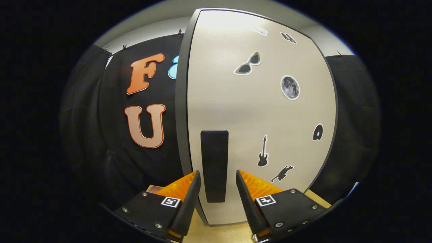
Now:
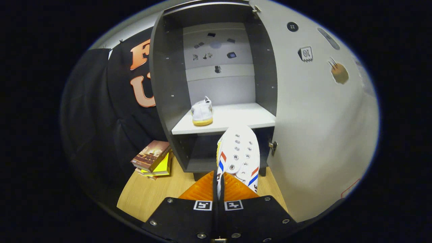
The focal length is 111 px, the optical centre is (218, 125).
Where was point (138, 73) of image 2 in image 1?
[135, 101]
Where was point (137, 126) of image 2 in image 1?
[130, 162]
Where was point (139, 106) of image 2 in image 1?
[134, 143]
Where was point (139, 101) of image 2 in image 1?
[134, 137]
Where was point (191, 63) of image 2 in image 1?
hidden
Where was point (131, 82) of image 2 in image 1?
[125, 111]
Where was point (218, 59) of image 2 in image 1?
hidden
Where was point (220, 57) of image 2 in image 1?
hidden
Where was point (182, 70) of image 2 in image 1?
hidden
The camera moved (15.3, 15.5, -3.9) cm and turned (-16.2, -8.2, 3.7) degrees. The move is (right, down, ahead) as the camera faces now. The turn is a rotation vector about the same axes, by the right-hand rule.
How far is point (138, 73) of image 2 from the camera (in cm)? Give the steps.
In image 1: (135, 101)
Lens distortion: too large to triangulate
Estimated depth ≈ 56.0 cm
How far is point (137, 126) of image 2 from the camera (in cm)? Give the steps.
In image 1: (130, 162)
Lens distortion: too large to triangulate
Estimated depth ≈ 74.7 cm
